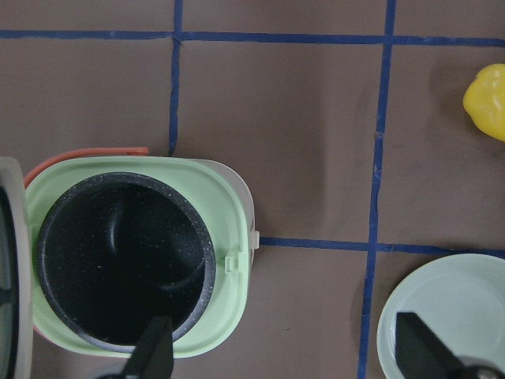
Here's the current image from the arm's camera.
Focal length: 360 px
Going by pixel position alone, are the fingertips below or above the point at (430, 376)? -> above
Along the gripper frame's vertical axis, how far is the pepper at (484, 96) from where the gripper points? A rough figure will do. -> up by 13 cm
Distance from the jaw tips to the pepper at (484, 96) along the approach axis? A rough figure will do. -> 23 cm
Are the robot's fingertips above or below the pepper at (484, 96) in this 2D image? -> below
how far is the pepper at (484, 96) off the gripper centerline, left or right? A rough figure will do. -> right by 23 cm
